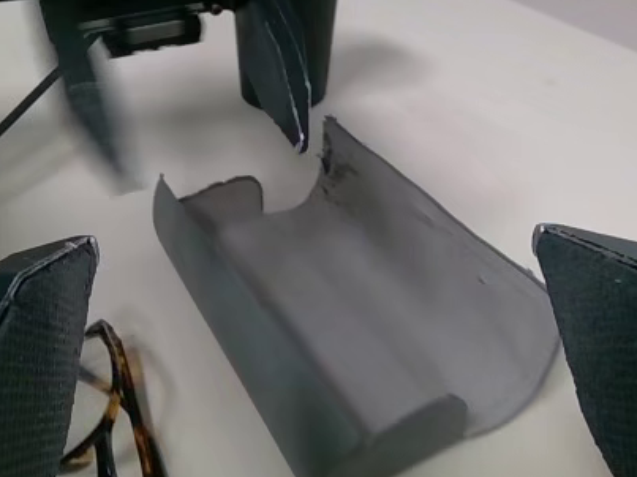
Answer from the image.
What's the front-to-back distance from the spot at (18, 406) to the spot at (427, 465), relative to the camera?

0.15 metres

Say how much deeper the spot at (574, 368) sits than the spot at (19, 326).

0.03 metres

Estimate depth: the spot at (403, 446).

0.21 metres

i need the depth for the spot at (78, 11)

0.19 metres

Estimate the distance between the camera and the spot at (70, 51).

0.19 metres

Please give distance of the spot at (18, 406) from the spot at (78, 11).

0.16 metres

